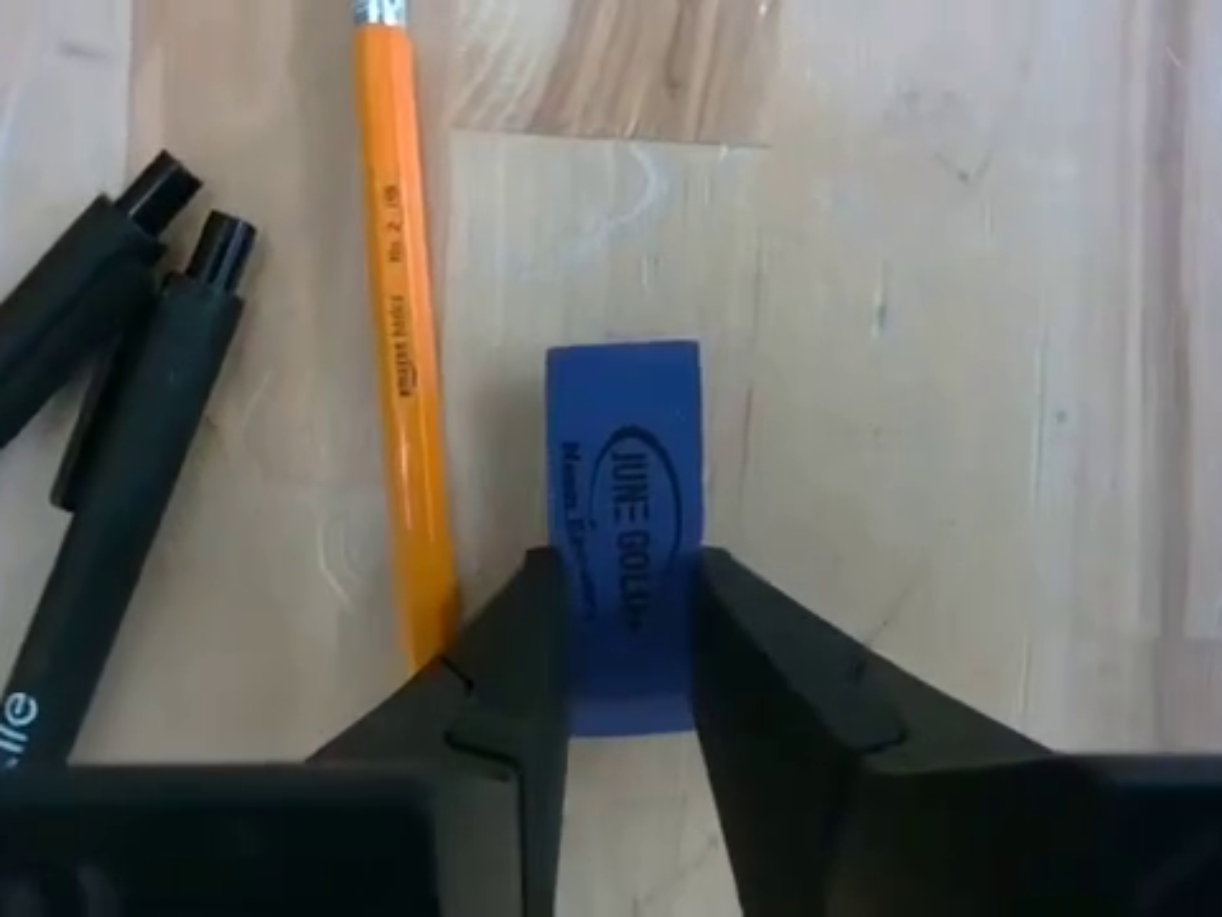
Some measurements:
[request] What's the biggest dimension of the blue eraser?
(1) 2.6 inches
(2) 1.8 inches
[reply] (2)
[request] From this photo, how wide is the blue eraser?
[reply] 0.7 inches
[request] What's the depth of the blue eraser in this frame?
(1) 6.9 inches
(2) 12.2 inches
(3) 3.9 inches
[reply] (3)
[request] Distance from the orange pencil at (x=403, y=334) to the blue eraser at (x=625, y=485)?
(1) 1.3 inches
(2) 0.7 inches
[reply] (1)
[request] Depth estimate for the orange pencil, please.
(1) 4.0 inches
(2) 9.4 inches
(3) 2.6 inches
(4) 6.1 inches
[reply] (1)
